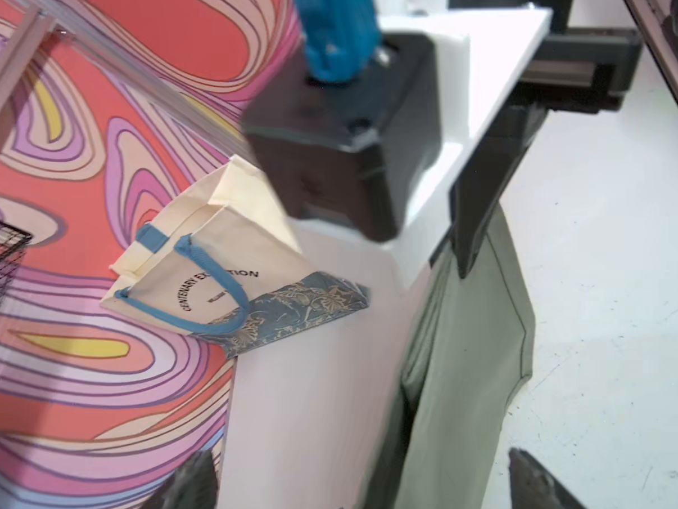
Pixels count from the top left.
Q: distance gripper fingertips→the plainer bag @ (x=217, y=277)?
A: 43.4 centimetres.
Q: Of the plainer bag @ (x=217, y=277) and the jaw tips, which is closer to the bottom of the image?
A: The jaw tips.
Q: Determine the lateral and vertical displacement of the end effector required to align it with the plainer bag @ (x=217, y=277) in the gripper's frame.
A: Left 18.0 centimetres, down 15.3 centimetres.
